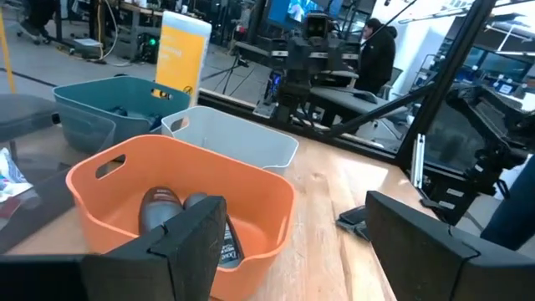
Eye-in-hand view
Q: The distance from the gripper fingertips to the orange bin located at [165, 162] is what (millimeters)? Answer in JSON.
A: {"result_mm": 277}
